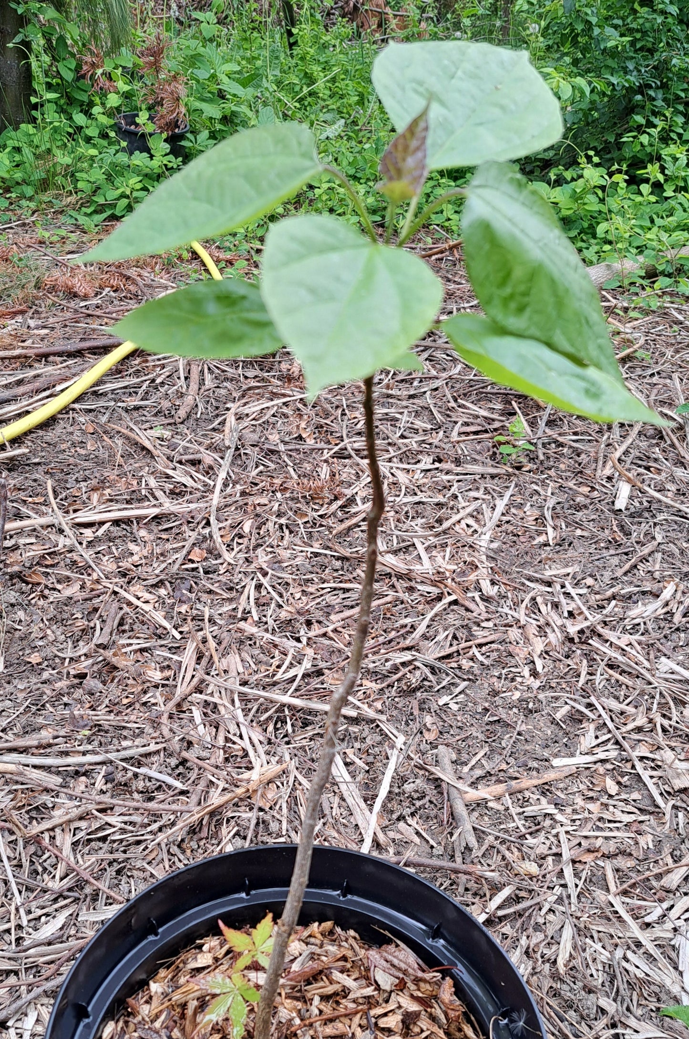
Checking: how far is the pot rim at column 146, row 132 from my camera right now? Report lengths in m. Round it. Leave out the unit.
3.48

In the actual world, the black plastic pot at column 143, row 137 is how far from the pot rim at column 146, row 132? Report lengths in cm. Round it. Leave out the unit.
7

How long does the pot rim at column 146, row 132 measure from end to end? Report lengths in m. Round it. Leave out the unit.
0.26

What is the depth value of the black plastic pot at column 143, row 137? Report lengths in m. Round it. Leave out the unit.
3.55

